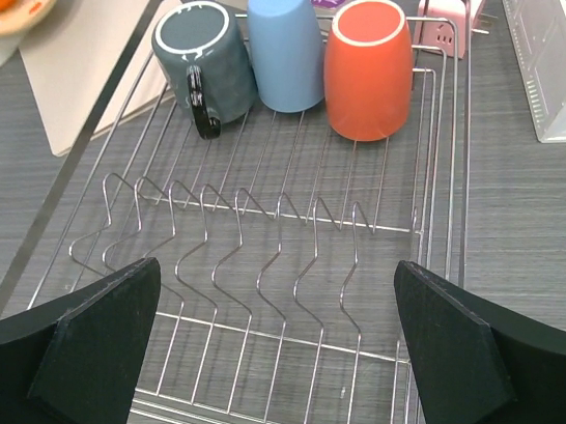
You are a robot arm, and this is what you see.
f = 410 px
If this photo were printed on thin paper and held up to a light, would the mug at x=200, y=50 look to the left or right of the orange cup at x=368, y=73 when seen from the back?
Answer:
right
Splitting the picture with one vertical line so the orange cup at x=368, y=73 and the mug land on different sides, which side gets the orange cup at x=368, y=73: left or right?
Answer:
right
